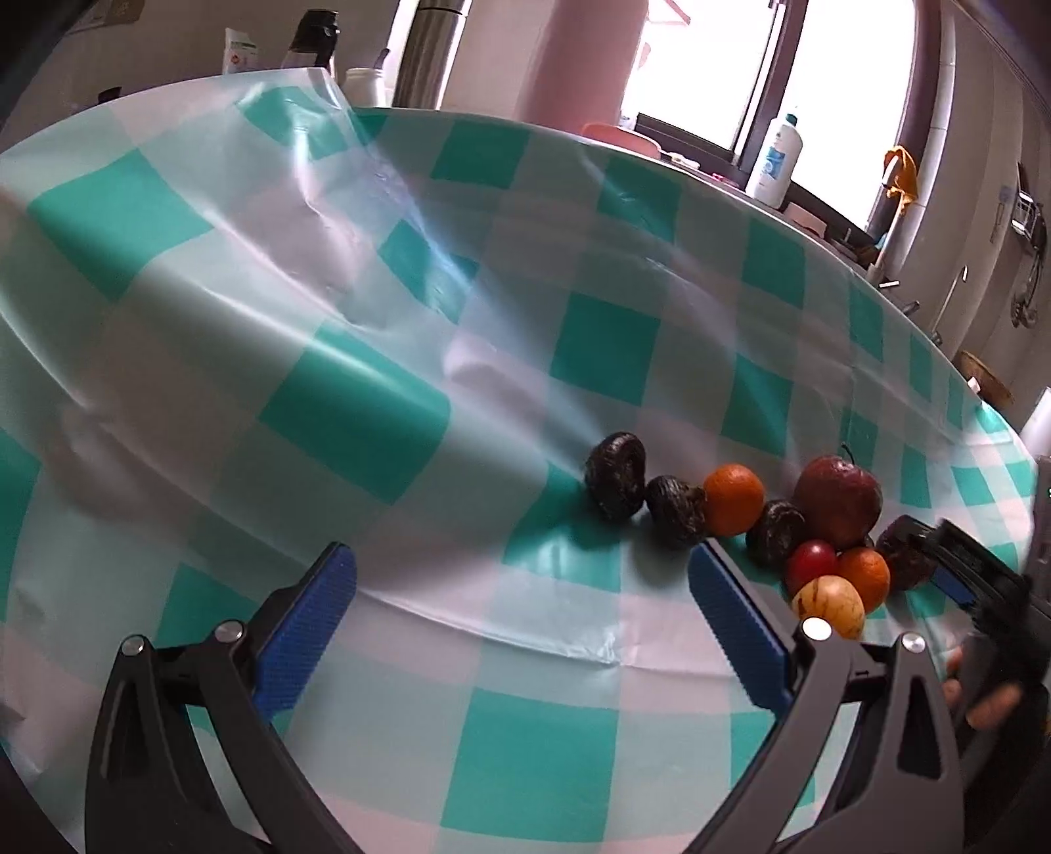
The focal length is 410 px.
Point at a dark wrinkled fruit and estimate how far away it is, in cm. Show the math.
Position in the image: (615, 470)
Opposite edges: (614, 433), (614, 522)
Size in the image = 522 - 433 = 89 px
True size ≈ 4.3 cm
Depth = focal length × true size / size in the image = 410 × 4.3 / 89 = 19.8 cm
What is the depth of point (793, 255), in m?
0.24
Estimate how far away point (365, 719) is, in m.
0.10
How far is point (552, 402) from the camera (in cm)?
21.5
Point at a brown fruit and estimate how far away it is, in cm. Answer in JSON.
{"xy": [837, 496], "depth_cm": 18.4}
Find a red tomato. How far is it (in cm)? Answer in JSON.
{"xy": [812, 561], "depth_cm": 17.8}
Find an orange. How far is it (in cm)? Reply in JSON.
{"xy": [735, 496], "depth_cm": 19.0}
